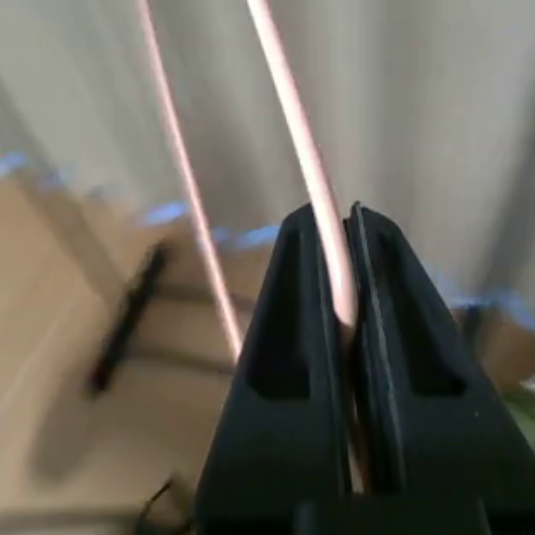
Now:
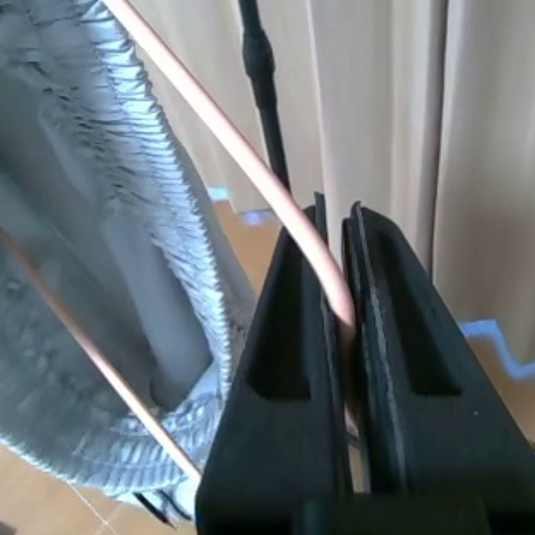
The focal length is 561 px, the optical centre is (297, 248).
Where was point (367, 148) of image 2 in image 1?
[102, 83]
